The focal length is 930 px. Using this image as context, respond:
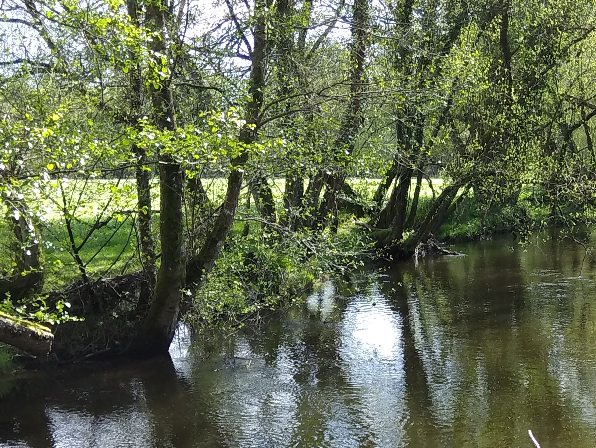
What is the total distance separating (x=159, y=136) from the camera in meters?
13.3

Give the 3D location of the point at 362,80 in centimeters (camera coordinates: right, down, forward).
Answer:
(137, -290, 1952)

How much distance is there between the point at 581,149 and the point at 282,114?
23.6m

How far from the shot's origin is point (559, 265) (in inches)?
1016

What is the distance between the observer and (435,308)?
20.5 metres

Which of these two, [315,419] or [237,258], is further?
[237,258]

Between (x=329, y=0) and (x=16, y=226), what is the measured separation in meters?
11.2

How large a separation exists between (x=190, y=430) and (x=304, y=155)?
5.89 metres

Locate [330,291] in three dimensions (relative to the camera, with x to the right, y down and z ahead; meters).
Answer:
(0.85, 1.77, 24.14)

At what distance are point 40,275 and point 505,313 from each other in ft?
30.3

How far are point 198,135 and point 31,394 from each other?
5.27 metres

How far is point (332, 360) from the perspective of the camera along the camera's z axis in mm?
16446

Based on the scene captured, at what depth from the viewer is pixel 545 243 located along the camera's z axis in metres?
31.1

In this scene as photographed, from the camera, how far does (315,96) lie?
679 inches

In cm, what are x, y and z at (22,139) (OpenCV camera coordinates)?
(-363, -107, 1327)

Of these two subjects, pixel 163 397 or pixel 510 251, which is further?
pixel 510 251

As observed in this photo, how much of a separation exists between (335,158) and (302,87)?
148 centimetres

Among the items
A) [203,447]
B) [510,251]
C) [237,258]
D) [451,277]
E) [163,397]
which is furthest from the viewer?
[510,251]

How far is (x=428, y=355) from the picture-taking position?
52.9ft

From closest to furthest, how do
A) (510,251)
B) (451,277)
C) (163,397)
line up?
(163,397)
(451,277)
(510,251)

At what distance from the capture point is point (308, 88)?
1837 cm

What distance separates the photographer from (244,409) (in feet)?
44.8

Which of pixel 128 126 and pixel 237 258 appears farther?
pixel 237 258
